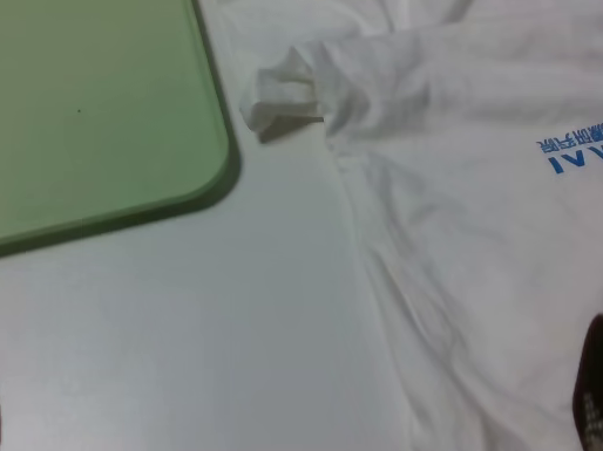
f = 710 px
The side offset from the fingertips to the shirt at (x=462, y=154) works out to 4.6in to the right.
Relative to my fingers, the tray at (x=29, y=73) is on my left.
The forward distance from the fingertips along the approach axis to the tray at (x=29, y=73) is 13.8in.
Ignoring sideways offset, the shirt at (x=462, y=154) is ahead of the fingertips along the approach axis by 11.4in.
